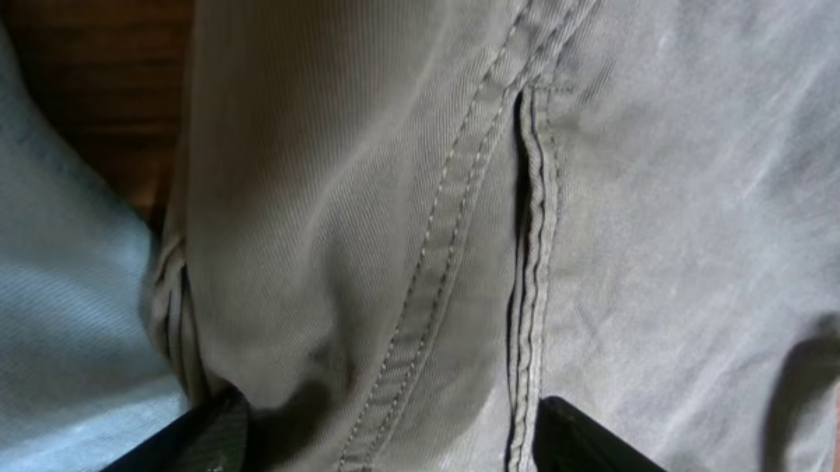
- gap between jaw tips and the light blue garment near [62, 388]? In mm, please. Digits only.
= 62
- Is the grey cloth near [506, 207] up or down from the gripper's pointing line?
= up
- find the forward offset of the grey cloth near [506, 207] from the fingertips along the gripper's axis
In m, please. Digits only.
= 0.017
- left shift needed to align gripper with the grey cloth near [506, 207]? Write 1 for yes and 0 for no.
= 0
